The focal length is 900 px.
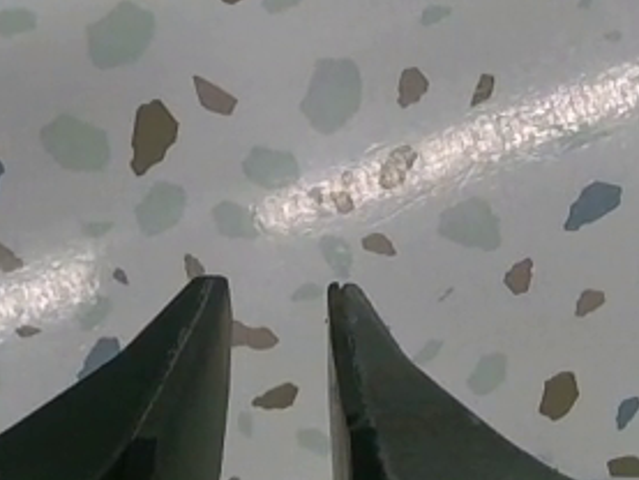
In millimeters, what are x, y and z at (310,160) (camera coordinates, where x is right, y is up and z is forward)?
(-3, 22, 248)

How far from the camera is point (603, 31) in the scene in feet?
0.816

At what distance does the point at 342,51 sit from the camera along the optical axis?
240mm

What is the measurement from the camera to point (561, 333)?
10.85 inches

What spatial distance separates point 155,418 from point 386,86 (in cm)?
16.6

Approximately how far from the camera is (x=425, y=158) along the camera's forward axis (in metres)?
0.252

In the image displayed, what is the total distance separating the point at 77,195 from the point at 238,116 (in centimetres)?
4.8

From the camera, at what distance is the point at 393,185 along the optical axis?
0.831 ft

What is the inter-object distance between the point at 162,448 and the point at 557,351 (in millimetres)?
203

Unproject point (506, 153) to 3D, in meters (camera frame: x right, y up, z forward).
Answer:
(0.053, 0.025, 0.256)

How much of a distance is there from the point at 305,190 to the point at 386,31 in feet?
0.161

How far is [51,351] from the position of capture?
253mm

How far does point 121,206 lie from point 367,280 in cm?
7.3

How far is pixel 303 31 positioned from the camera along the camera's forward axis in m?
0.237

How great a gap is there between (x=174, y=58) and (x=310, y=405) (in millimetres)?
108

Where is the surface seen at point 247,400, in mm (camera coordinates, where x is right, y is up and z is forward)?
(-21, -46, 267)

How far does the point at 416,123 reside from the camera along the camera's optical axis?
249 mm

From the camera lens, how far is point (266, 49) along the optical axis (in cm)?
23.7
